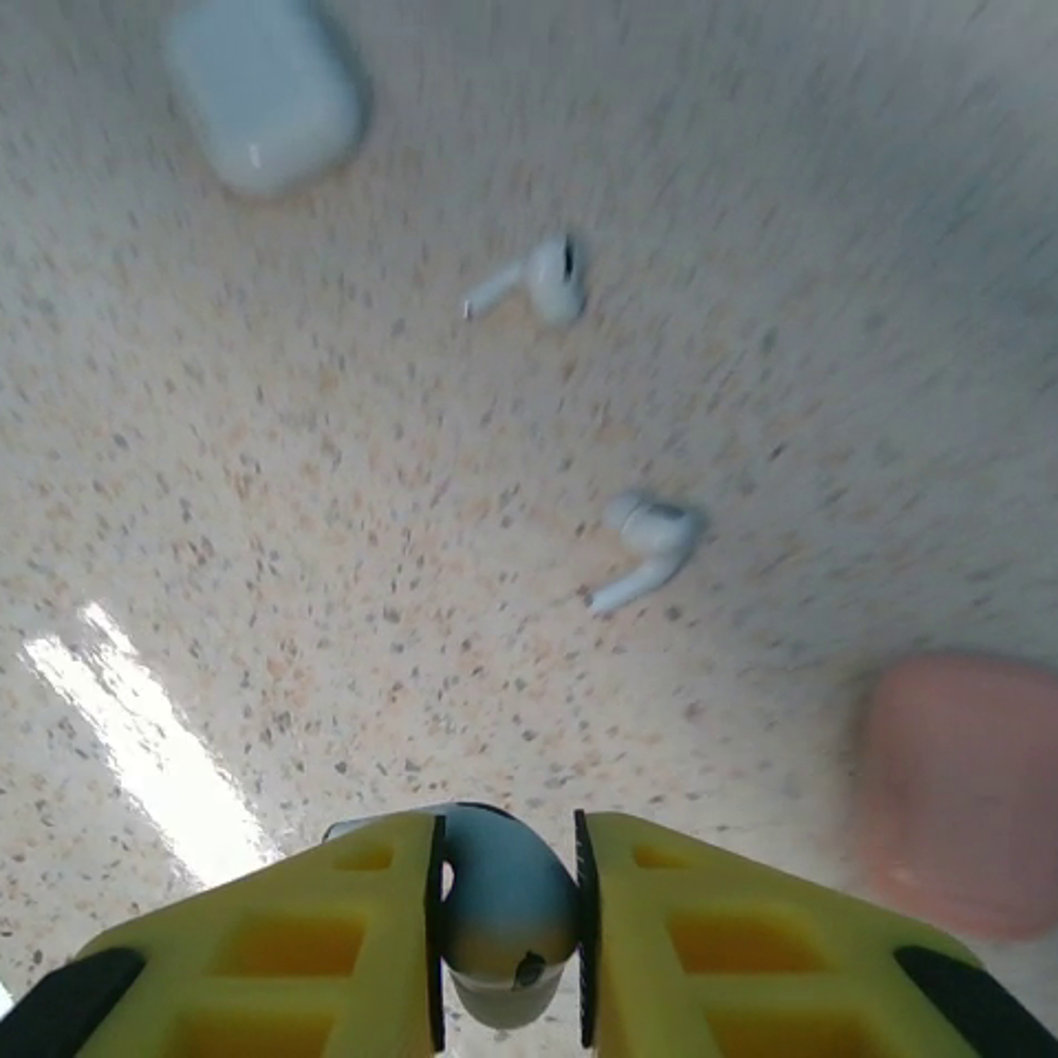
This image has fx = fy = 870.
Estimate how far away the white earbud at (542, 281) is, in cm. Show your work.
True size ≈ 2.6 cm
Endpoints: (486, 281), (583, 281)
Size in the image = 583 - 486 = 97 px
Distance = focal length × true size / size in the image = 870 × 2.6 / 97 = 23.3 cm
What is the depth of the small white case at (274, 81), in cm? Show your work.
True size ≈ 4.5 cm
Endpoints: (193, 122), (340, 48)
Size in the image = √((340 - 193)² + (122 - 48)²) = 165 px
Distance = focal length × true size / size in the image = 870 × 4.5 / 165 = 23.7 cm
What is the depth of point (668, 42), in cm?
23.7
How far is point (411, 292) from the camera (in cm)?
23.3
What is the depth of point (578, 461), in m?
0.22
